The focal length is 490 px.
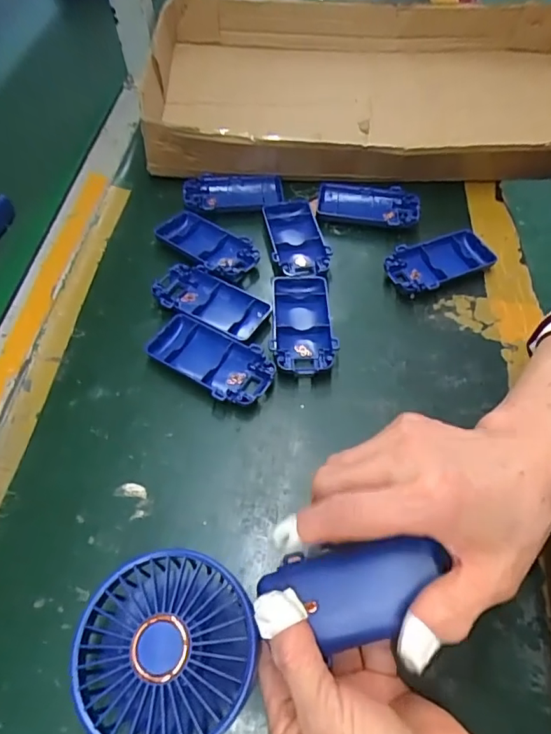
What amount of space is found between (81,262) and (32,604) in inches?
10.94

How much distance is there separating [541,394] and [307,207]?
0.918 ft

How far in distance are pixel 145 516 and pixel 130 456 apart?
0.144 feet

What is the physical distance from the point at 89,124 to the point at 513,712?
0.795m

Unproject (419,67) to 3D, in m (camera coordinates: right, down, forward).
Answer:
(0.197, -0.410, 0.667)

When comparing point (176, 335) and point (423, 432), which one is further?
point (176, 335)

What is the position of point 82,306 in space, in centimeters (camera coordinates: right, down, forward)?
(-16.0, -5.0, 40.4)

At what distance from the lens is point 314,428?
34.1 centimetres

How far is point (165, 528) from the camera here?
0.302m

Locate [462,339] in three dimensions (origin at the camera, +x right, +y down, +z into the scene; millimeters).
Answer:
(149, -22, 388)

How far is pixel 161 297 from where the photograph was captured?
0.389m

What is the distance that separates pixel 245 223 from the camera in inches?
17.88

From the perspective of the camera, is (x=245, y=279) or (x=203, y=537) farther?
(x=245, y=279)

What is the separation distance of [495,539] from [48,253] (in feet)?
1.347

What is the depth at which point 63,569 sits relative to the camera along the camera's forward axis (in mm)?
287

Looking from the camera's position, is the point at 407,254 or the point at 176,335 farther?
the point at 407,254

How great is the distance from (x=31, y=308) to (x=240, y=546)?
0.259 m

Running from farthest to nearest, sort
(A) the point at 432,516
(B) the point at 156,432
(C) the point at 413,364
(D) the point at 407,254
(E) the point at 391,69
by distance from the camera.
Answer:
(E) the point at 391,69 > (D) the point at 407,254 > (C) the point at 413,364 > (B) the point at 156,432 > (A) the point at 432,516

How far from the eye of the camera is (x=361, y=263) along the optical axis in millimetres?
440

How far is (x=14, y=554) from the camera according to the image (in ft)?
0.953

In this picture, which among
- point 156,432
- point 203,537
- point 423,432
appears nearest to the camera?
point 423,432

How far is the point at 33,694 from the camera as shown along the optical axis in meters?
0.252

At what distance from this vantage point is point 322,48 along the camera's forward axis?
2.158 feet
